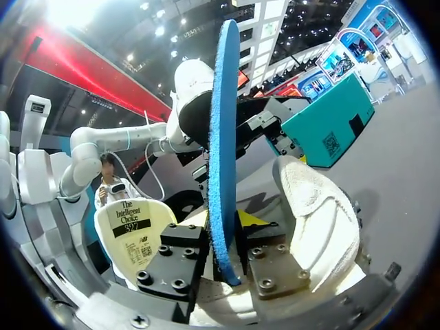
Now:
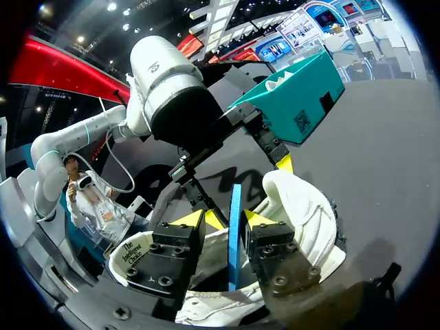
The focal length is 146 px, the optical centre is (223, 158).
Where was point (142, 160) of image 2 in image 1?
[179, 184]
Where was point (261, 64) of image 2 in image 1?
[303, 100]
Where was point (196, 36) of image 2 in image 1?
[242, 70]
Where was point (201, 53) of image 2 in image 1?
[246, 88]
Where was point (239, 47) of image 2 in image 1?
[283, 83]
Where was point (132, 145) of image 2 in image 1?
[172, 168]
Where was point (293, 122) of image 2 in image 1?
[322, 144]
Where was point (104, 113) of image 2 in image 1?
[147, 126]
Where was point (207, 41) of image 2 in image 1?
[252, 76]
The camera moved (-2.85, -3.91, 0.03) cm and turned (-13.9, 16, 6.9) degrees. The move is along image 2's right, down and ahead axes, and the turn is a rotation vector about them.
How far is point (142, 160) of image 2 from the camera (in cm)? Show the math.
In image 1: (179, 184)
Lens distortion: too large to triangulate
Estimated depth ≈ 240.5 cm
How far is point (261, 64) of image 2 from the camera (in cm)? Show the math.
In image 1: (303, 100)
Lens distortion: too large to triangulate
Estimated depth ≈ 243.8 cm
